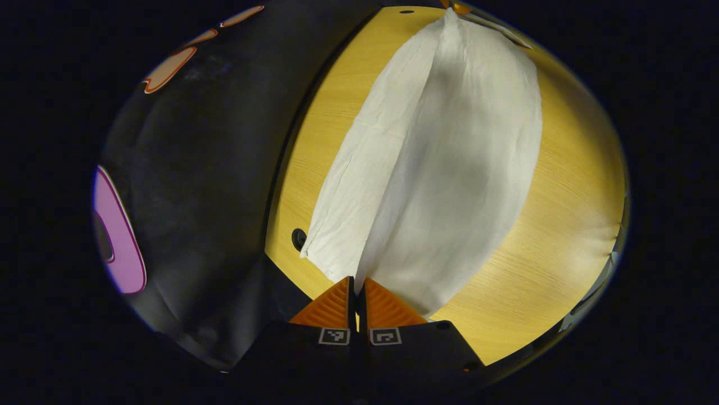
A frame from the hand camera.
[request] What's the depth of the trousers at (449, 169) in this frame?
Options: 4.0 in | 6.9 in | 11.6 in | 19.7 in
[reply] 6.9 in
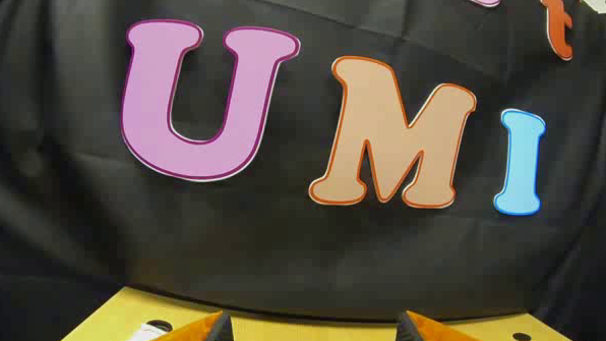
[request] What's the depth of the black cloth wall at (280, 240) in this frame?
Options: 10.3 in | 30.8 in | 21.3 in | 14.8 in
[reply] 21.3 in
